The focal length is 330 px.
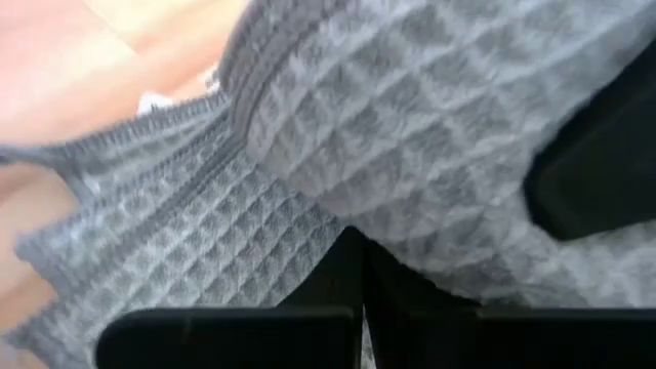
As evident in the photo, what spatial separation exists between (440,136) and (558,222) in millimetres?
23

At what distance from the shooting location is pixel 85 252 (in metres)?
0.10

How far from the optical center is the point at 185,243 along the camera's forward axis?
4.63 inches

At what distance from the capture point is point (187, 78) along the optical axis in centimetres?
13.6

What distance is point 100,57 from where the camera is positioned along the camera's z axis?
0.12m

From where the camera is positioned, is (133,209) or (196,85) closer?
(133,209)

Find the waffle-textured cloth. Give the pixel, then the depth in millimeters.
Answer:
(410,123), 56 millimeters

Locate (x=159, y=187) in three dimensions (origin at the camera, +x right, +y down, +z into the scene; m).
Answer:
(-0.062, 0.000, 0.119)

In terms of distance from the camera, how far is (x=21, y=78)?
112 millimetres

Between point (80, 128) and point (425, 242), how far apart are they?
121mm

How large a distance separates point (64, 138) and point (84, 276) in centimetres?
4.7

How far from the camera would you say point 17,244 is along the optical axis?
9.8 centimetres

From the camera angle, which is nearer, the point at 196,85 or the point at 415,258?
the point at 415,258

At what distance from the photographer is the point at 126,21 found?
0.441 ft

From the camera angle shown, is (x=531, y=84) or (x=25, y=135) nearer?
(x=531, y=84)

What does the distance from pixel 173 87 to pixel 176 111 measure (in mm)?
11

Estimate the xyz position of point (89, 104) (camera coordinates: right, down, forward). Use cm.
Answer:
(-8.7, -3.0, 11.8)

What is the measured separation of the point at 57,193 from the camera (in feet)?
0.35
